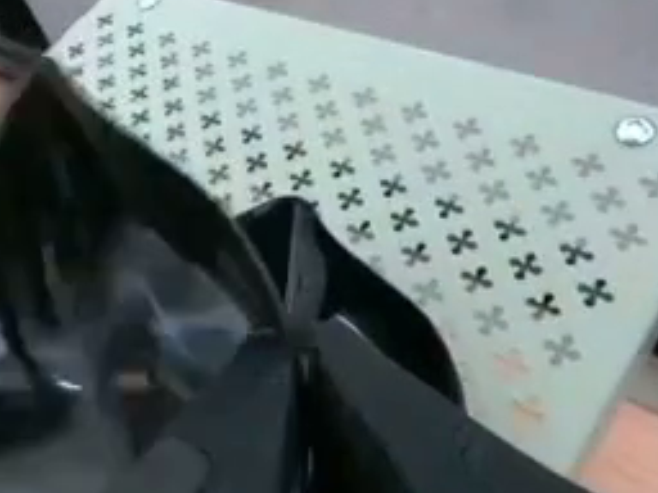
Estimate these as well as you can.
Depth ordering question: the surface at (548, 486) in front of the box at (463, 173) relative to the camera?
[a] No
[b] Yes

b

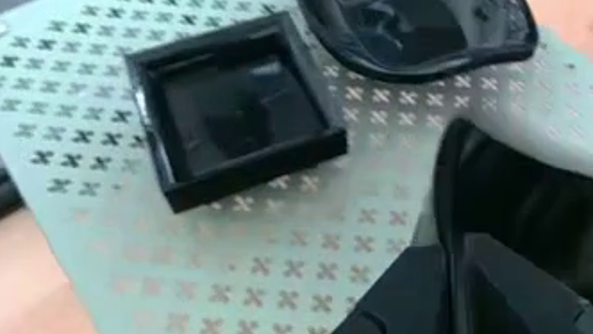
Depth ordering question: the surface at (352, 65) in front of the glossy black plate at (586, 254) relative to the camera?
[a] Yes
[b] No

b

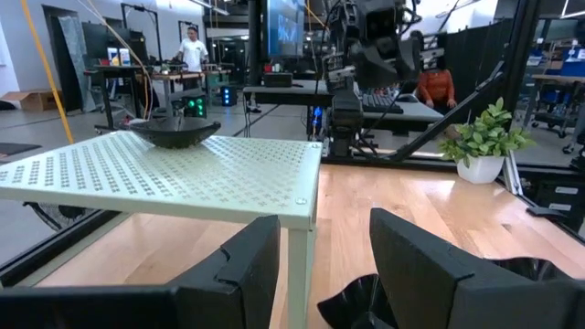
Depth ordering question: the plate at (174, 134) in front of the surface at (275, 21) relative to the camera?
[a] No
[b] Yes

b

